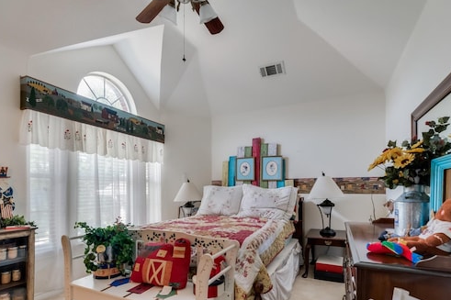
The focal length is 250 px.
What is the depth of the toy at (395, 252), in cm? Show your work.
Endpoints: (366, 244), (422, 257)
True size ≈ 24.5 cm
Size in the image = √((422 - 366)² + (257 - 244)²) = 57 px
Depth = focal length × true size / size in the image = 250 × 24.5 / 57 = 107.5 cm
